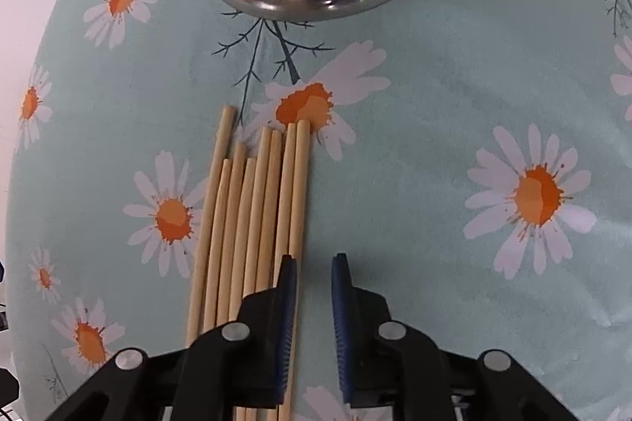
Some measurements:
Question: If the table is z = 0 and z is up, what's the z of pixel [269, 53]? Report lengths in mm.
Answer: Its height is 0 millimeters.

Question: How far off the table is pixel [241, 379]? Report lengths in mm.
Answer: It's 68 millimeters up.

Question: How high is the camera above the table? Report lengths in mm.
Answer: It's 131 millimeters up.

